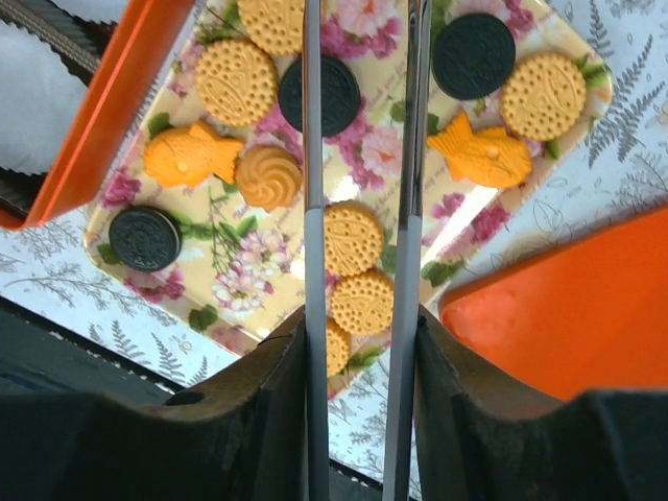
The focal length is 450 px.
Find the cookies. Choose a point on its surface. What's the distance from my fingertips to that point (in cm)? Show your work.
Where the fingertips would meet: at (363, 311), depth ≈ 14.9 cm
Cookies: at (355, 238), depth ≈ 29.3 cm
Forward = object depth − fingertip depth = 29.3 − 14.9 = 14.4 cm
Right of the fingertips ≈ -0.6 cm
Down from the fingertips ≈ -2.9 cm
Total distance = √(forward² + right² + down²) = √(14.4² + (-0.6)² + (-2.9)²) = 14.7 cm
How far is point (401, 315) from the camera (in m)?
0.118
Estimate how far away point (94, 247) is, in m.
0.305
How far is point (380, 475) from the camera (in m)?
0.396
